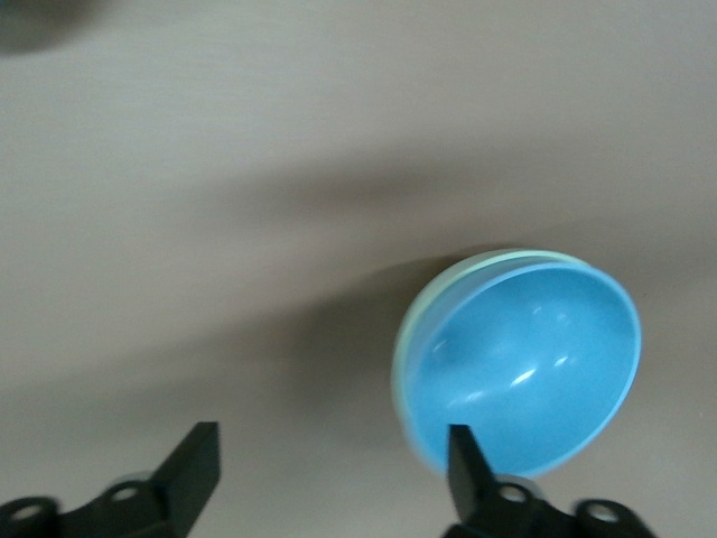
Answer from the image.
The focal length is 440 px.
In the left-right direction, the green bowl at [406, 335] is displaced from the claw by 3.5 centimetres to the right.
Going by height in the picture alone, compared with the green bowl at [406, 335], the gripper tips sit lower.
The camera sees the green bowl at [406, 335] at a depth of 24.0 centimetres.
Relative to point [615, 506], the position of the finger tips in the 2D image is higher.
